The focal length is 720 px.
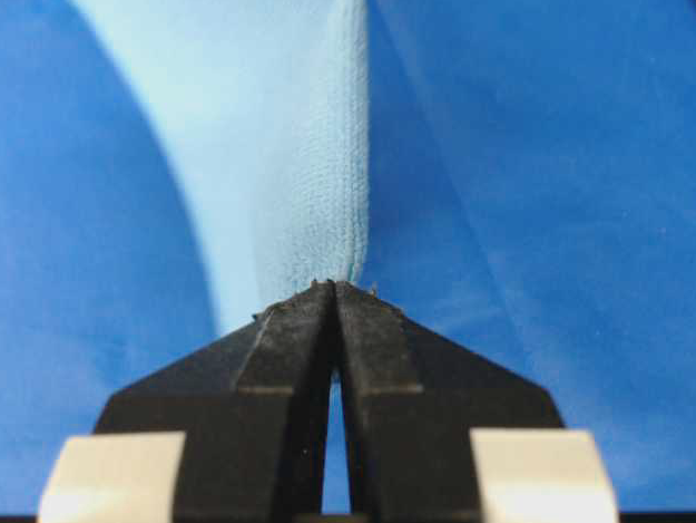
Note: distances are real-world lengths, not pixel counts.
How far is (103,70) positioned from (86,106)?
0.90 inches

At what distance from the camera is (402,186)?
37.6cm

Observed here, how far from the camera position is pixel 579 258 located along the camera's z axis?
362 millimetres

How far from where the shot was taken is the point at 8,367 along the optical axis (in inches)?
13.86

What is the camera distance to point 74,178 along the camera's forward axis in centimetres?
38.1

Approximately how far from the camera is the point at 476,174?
37.6 cm

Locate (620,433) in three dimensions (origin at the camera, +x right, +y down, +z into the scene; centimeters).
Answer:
(12.7, 8.0, 33.6)

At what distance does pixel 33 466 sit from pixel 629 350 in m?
0.288

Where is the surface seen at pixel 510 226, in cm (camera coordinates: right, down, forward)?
(8.2, -1.7, 36.8)

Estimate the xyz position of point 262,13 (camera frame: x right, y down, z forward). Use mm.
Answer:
(-47, -134, 395)

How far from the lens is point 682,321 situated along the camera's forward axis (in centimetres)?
35.1

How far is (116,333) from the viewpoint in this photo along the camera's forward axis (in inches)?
13.96

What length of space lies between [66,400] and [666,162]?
0.324 metres

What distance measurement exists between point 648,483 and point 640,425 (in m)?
0.026

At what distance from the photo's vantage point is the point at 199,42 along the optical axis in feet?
1.299

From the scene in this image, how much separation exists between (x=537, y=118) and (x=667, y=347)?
0.437 feet

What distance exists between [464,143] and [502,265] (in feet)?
0.227

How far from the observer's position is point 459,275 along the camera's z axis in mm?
361
